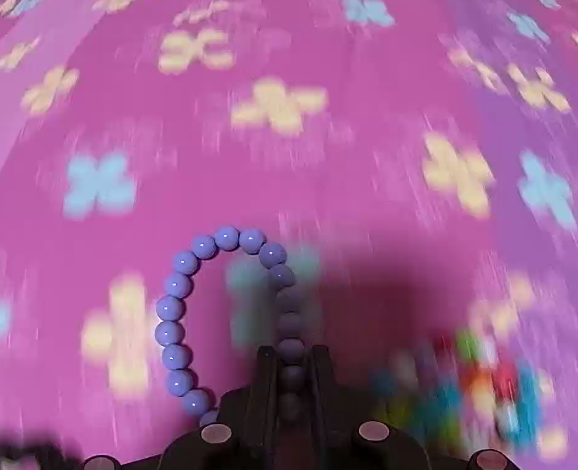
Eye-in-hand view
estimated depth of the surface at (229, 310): 134 mm.
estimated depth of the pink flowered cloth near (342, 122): 172 mm.
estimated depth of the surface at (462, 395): 114 mm.
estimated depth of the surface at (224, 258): 142 mm.
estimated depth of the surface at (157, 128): 172 mm.
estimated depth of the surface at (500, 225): 150 mm.
